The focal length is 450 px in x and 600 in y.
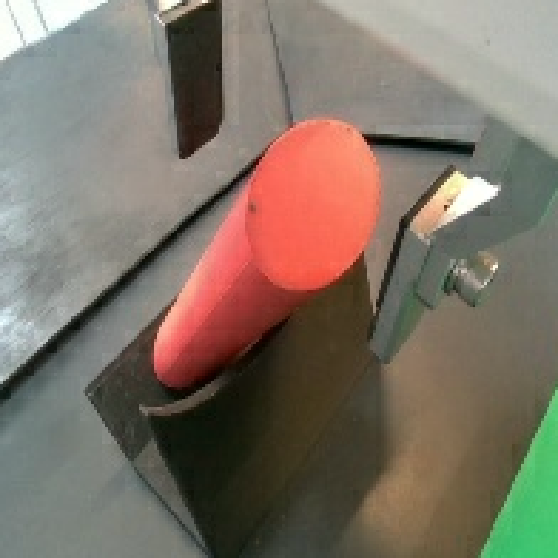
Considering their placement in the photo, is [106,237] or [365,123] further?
[365,123]

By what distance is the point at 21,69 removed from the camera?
0.405 meters

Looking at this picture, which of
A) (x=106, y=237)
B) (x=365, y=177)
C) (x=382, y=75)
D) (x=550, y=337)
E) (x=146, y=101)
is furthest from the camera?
(x=146, y=101)

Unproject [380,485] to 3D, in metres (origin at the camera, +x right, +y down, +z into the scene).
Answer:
(0.044, 0.068, 0.194)

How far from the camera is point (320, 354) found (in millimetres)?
208

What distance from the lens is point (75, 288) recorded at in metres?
0.358

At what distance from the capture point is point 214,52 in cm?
14.7

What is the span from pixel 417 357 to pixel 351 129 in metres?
0.121

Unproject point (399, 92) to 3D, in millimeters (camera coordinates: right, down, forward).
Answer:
(104, -120, 396)

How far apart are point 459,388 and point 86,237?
11.96 inches

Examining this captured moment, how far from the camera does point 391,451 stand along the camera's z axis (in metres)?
0.203

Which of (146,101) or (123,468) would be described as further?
(146,101)

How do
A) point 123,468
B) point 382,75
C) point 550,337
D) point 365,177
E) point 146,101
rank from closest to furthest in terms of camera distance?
point 365,177 → point 550,337 → point 123,468 → point 382,75 → point 146,101

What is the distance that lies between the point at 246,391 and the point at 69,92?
0.343 m

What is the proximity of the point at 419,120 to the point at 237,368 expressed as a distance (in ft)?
0.901

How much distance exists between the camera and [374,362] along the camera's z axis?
0.792ft

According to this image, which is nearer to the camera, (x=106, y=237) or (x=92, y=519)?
(x=92, y=519)

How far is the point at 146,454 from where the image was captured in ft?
0.767

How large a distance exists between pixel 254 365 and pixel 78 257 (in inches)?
9.87

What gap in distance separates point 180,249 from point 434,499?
27.4 cm

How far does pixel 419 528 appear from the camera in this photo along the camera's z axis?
17.7 centimetres

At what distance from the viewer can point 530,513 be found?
0.119m

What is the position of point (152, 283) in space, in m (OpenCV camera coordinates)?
(-0.106, 0.003, 0.370)
